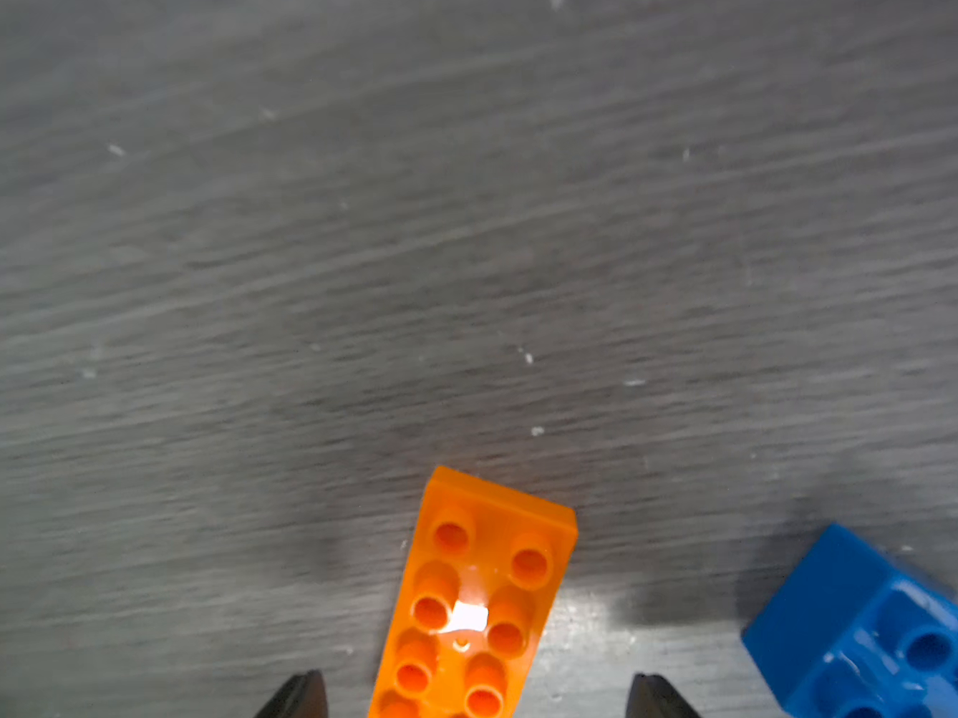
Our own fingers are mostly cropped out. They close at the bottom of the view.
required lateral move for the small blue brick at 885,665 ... right
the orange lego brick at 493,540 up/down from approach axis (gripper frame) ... up by 2.5 cm
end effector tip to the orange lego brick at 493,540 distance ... 2.9 cm
